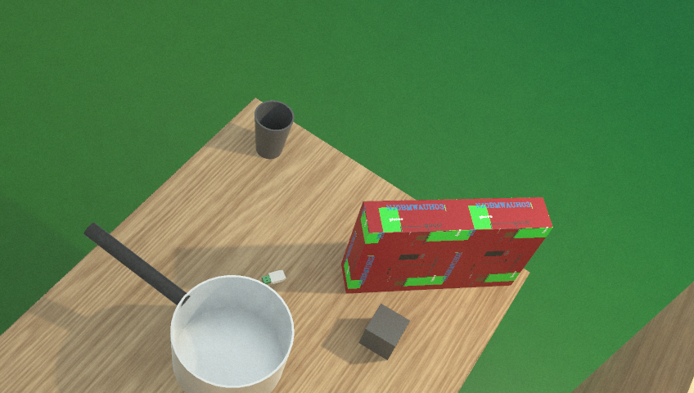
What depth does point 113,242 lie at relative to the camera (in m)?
1.125

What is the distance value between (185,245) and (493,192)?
1177 millimetres

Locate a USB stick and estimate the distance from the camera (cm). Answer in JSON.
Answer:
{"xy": [274, 277], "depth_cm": 126.5}

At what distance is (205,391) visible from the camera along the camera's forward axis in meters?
1.088

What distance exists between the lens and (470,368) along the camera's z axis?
4.089ft

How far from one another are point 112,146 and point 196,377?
117.7 centimetres

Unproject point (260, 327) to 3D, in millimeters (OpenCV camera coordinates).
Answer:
(-131, 198, 1217)

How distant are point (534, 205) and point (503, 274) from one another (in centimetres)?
14.9

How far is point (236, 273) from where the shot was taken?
1.266 metres

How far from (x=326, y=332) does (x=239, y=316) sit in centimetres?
13.7

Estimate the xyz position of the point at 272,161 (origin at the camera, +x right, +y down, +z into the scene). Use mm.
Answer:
(-131, -61, 1403)

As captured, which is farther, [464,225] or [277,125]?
[277,125]

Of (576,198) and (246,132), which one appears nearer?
(246,132)

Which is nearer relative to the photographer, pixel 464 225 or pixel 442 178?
pixel 464 225

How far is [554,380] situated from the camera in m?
1.945

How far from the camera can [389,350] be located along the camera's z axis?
1.204 metres

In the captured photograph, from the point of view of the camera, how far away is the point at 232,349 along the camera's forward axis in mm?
1188

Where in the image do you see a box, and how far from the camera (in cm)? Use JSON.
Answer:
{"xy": [443, 243], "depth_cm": 118.9}

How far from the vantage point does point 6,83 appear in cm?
215.2
